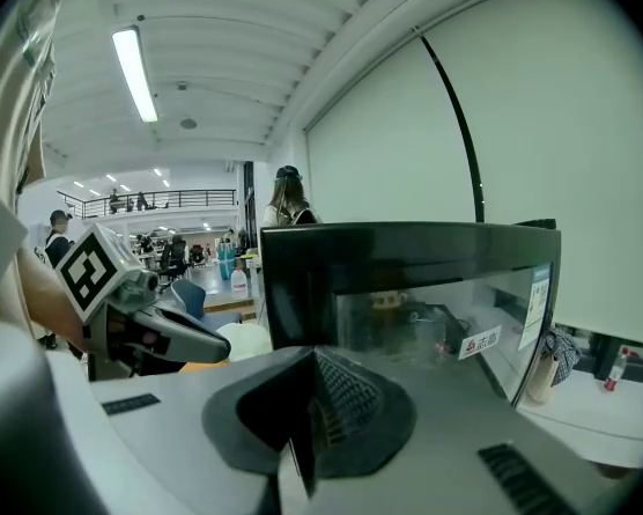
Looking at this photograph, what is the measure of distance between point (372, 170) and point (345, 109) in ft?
2.617

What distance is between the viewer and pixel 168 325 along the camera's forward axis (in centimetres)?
12.7

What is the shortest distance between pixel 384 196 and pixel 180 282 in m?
1.826

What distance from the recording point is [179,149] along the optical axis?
2089 millimetres

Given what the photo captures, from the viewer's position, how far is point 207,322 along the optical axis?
51.38 inches

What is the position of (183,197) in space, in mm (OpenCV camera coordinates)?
(-4239, -1877, 4371)

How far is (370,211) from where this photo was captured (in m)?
1.384

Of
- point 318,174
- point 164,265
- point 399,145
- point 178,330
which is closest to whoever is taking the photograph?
point 178,330

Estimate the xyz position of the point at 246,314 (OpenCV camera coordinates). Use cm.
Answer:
(-107.7, 82.1, 233.4)

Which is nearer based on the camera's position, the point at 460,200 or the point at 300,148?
the point at 460,200

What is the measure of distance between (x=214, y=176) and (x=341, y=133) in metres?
4.905

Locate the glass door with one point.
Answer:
(430,304)

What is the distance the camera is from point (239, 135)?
94.28 inches

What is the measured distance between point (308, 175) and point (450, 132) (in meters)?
1.677

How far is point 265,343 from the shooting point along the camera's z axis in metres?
1.059

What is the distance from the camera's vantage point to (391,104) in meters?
1.026

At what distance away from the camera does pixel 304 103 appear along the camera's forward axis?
161.2 centimetres
